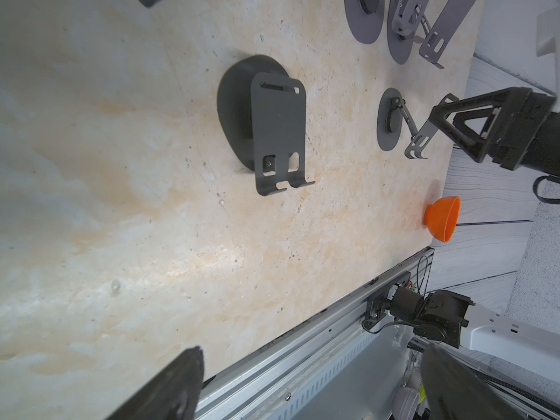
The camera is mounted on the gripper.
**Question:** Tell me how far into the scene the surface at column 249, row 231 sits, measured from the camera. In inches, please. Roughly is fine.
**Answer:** approximately 9 in

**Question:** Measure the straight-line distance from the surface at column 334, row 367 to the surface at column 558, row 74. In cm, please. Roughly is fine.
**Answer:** approximately 45 cm

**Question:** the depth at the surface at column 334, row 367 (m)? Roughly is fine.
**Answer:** approximately 0.38 m

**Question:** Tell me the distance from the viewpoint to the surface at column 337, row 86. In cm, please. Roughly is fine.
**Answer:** approximately 26 cm

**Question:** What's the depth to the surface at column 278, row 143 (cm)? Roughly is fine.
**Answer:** approximately 20 cm

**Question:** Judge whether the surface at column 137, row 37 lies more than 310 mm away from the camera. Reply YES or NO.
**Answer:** NO

